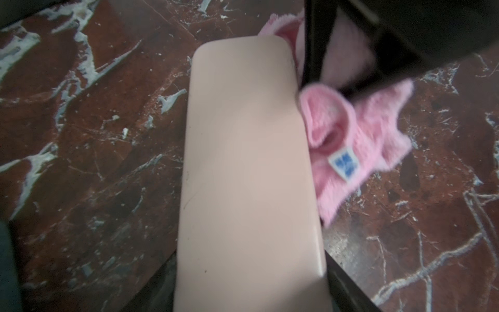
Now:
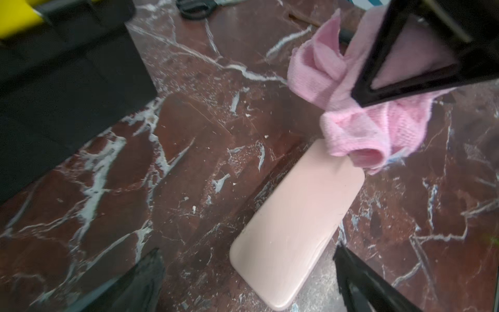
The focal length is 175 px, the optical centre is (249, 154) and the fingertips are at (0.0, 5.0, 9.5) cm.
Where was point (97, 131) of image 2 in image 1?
[2, 25]
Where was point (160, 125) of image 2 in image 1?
[94, 22]
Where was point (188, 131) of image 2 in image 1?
[133, 32]
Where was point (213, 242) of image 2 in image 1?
[147, 180]
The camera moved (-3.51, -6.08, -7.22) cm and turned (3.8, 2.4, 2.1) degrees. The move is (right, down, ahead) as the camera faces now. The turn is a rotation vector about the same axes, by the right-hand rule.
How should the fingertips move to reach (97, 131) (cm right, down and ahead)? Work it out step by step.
Match in image 1: (2, 25)
Lens distortion: small, but non-square pixels can throw off triangulation
Depth ~ 21.2 cm
Right of the camera ~ -18.4 cm
Down from the camera ~ -2.6 cm
Offset = (right, down, depth) - fingertips = (-18.4, -2.6, 21.2) - (0.0, 5.0, 9.5) = (-18.4, -7.6, 11.7) cm
Between the fingers? no
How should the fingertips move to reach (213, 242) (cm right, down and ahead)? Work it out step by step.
Match in image 1: (147, 180)
Lens distortion: small
Without the rotation = (147, 180) rotated by (-3.8, -2.4, -2.1) degrees = (137, 197)
Parallax in x = 137 - 213 = -76 px
Pixels from centre = 137 - 249 = -112 px
Depth = (focal length * move right - pixels from centre * move ahead) / parallax = (175 * (-3.51) - (-112) * (-7.22)) / (-76) = (-614.25 - 808.64) / (-76) = -1422.89 / (-76) = 18.7 cm
Right of the camera ~ -3.8 cm
Down from the camera ~ 8.8 cm
Offset = (right, down, depth) - fingertips = (-3.8, 8.8, 18.7) - (0.0, 5.0, 9.5) = (-3.8, 3.8, 9.2) cm
Between the fingers? no
